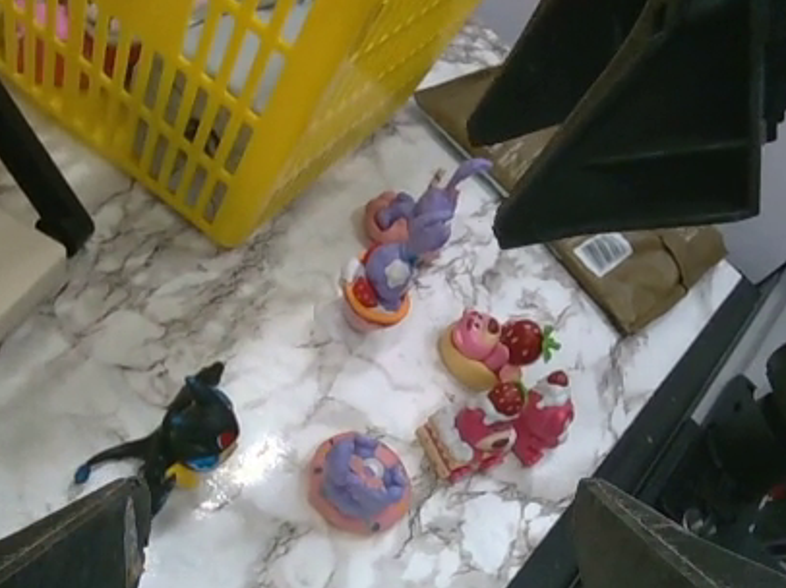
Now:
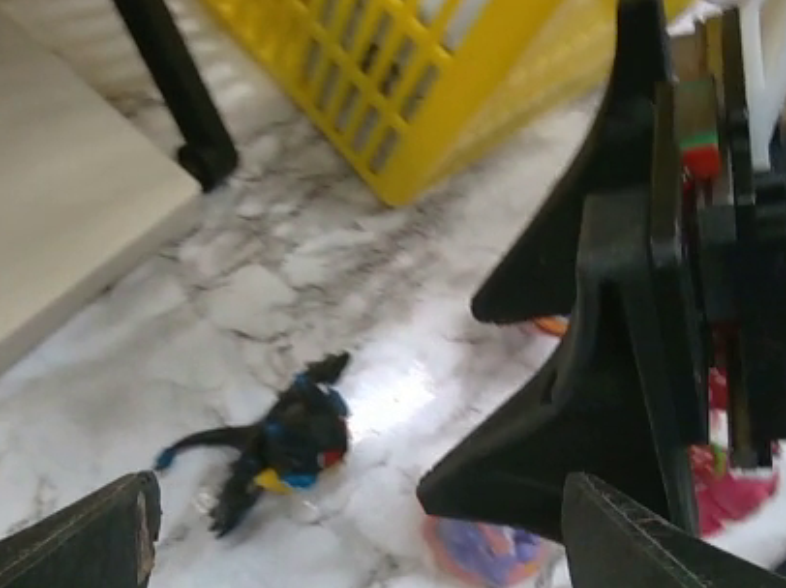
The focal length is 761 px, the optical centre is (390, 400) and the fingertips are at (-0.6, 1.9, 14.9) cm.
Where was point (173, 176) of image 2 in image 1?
[41, 243]
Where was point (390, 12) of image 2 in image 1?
[205, 89]
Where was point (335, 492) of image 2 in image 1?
[230, 480]
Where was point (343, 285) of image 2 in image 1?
[201, 316]
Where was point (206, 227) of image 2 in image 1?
[73, 285]
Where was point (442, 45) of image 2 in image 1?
[251, 109]
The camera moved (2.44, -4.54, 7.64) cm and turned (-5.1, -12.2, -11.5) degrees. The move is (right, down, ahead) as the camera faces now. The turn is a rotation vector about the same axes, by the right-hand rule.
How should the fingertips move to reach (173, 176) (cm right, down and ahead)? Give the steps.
Match in image 1: (41, 243)
Lens distortion: small
Without the rotation = (41, 243) rotated by (5.1, 12.2, 11.5) degrees = (257, 135)
Parallax in x = 257 - 173 = 84 px
Pixels from centre = 257 - 390 = -133 px
Depth = (focal length * move right - pixels from centre * move ahead) / parallax = (761 * 2.44 - (-133) * 7.64) / 84 = (1856.84 - (-1016.12)) / 84 = 2872.96 / 84 = 34.2 cm
Right of the camera = (x - centre x) * depth / focal length = (173 - 390) * 34.2 / 761 = -9.8 cm
Down from the camera = (y - centre y) * depth / focal length = (176 - 400) * 34.2 / 761 = -10.1 cm
From the fingertips = (right, down, depth) - fingertips = (-9.8, -10.1, 34.2) - (-0.6, 1.9, 14.9) = (-9.2, -12.0, 19.3) cm
If I closed now, would that point be between the fingertips? no
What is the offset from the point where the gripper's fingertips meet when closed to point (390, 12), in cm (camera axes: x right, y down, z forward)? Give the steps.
Match in image 1: (205, 89)
Lens distortion: small
Without the rotation = (205, 89) rotated by (5.1, 12.2, 11.5) degrees = (439, -1)
Parallax in x = 439 - 390 = 49 px
Pixels from centre = 439 - 390 = 49 px
Depth = (focal length * move right - pixels from centre * move ahead) / parallax = (761 * 2.44 - 49 * 7.64) / 49 = (1856.84 - 374.36) / 49 = 1482.48 / 49 = 30.3 cm
Right of the camera = (x - centre x) * depth / focal length = (390 - 390) * 30.3 / 761 = 0.0 cm
Down from the camera = (y - centre y) * depth / focal length = (12 - 400) * 30.3 / 761 = -15.4 cm
From the fingertips = (right, down, depth) - fingertips = (0.0, -15.4, 30.3) - (-0.6, 1.9, 14.9) = (0.6, -17.3, 15.4) cm
If I closed now, would that point be between the fingertips? no
